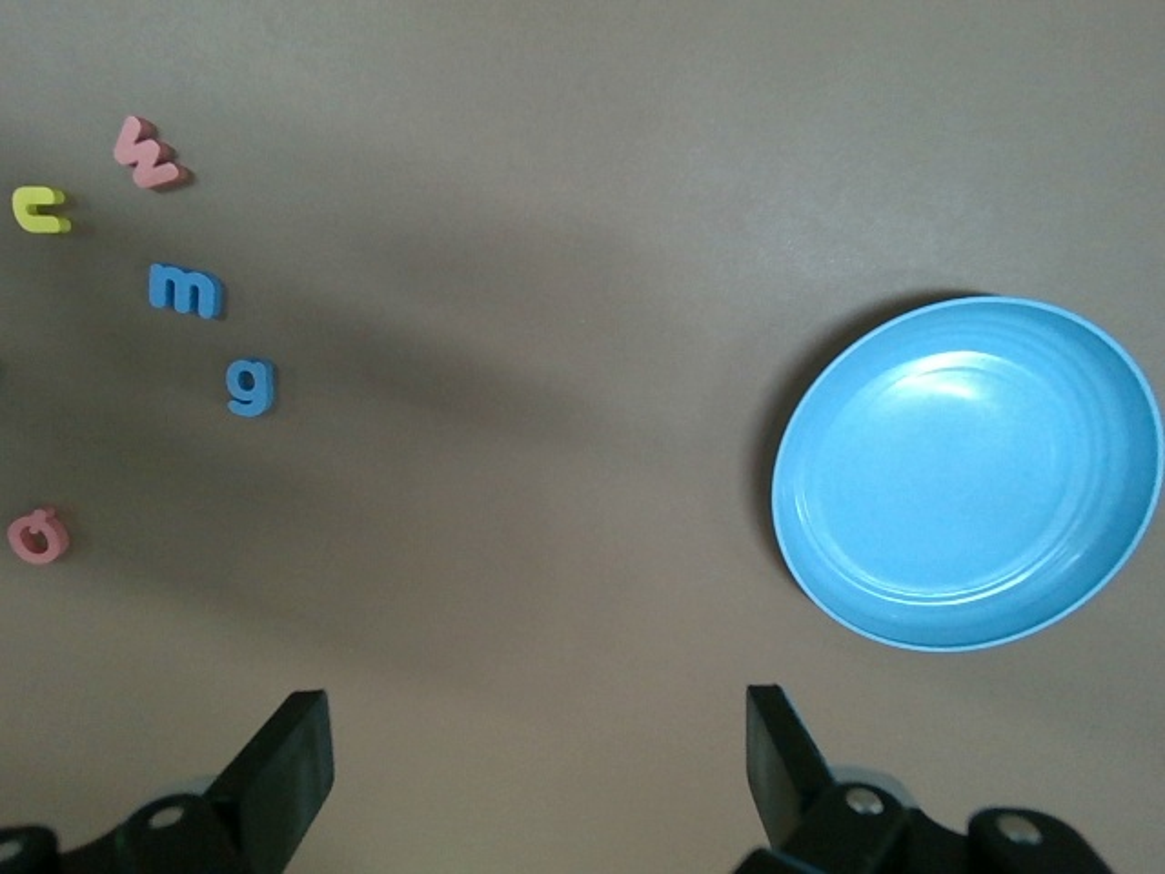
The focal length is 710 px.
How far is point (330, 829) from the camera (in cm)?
49.0
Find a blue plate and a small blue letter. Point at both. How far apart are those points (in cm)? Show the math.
Blue plate: at (969, 474), depth ~ 38.4 cm
Small blue letter: at (252, 374), depth ~ 39.4 cm
Difference across the image ~ 40.2 cm
Depth difference = 39.4 - 38.4 = 1.0 cm
Total distance = sqrt(difference across the image**2 + depth difference**2) = sqrt(40.2**2 + 1.0**2) = 40.2 cm
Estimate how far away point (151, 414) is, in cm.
41.1
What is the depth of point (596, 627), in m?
0.431
